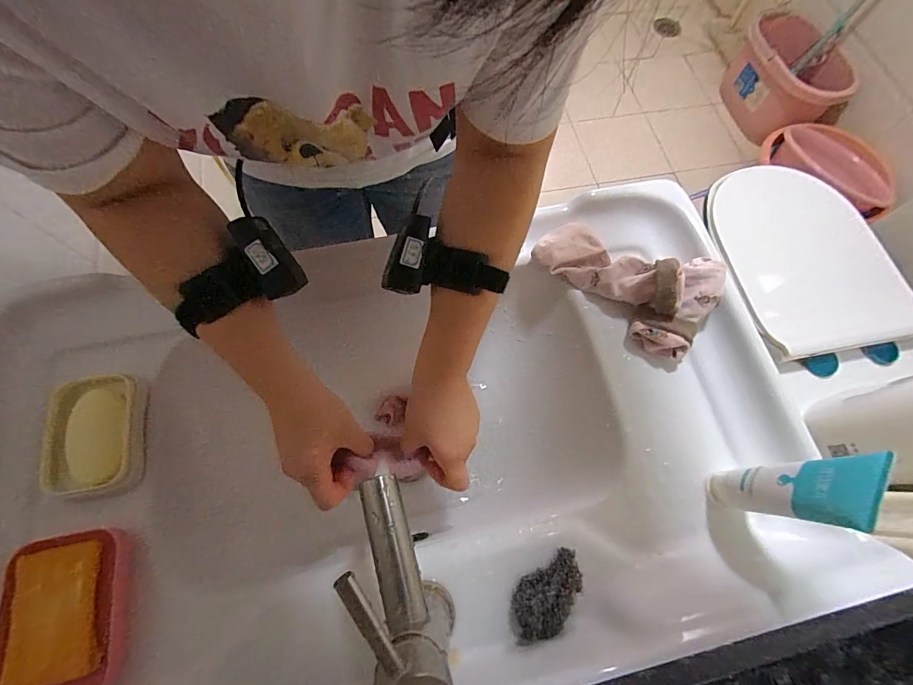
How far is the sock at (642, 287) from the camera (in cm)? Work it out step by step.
Endpoints: (531, 250), (721, 298)
Real size ≈ 22.8 cm
Apparent size = √((721 - 531)² + (298 - 250)²) = 196 px
Focal length ≈ 410 px
Depth = focal length × real size / apparent size = 410 × 22.8 / 196 = 47.7 cm
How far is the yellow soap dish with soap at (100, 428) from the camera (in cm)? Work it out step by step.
Endpoints: (93, 376), (93, 496)
Real size ≈ 12.0 cm
Apparent size = 496 - 376 = 120 px
Depth = focal length × real size / apparent size = 410 × 12.0 / 120 = 41.0 cm
